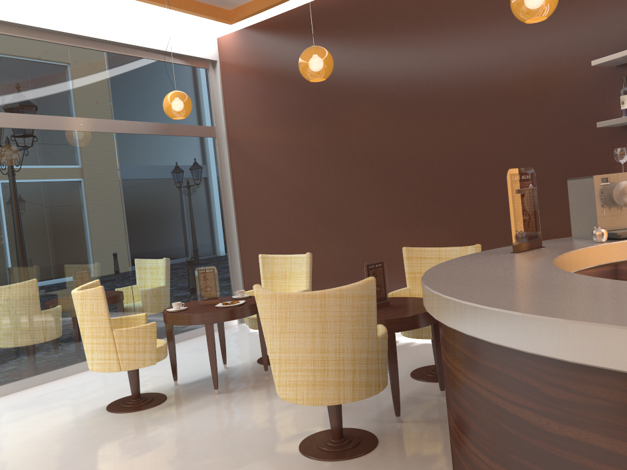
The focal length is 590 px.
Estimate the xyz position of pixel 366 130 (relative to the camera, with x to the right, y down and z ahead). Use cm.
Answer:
(57, -114, 644)

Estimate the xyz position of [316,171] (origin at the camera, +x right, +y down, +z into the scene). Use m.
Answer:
(0.04, -0.75, 6.95)

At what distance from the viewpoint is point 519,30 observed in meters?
5.06

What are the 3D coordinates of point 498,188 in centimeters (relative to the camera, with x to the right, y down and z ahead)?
(169, -42, 540)

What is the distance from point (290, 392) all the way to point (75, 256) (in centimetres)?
370

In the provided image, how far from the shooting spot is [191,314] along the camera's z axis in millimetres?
4781

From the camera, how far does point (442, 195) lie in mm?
5869

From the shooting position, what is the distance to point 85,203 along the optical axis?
244 inches

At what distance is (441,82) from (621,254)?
3.22 meters

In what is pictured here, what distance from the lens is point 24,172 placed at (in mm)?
5708

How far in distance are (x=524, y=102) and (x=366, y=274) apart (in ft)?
7.39

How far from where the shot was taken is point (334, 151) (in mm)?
6765

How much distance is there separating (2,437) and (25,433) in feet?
0.54

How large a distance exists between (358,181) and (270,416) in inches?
125

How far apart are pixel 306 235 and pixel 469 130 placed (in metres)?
2.42

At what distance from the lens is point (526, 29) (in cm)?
500

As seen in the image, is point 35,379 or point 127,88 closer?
point 35,379

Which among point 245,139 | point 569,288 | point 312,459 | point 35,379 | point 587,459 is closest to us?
point 587,459

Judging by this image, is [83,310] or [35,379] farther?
[35,379]

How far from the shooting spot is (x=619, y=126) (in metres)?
4.42

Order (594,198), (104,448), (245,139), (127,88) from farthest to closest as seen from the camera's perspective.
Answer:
(245,139)
(127,88)
(104,448)
(594,198)

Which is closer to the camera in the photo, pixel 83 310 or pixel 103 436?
pixel 103 436

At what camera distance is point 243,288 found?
25.8ft
